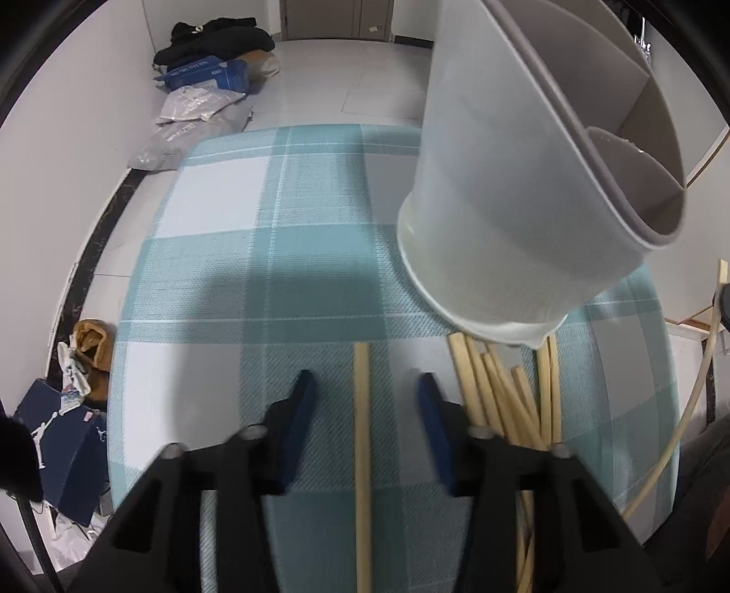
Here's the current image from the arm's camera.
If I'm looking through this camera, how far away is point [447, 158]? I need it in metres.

Roughly 0.073 metres.

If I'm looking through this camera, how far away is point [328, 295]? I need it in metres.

Roughly 0.140 metres.

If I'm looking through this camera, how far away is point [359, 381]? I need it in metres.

Roughly 0.124 metres.

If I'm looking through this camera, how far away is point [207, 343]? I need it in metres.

Roughly 0.125 metres.

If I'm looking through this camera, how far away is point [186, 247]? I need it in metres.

Roughly 0.144 metres.

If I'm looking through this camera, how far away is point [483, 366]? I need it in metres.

Roughly 0.131 metres.

